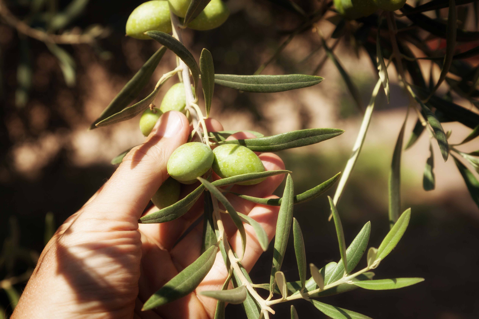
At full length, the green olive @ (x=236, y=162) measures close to 24 mm.
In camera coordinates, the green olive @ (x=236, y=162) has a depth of 153 mm.
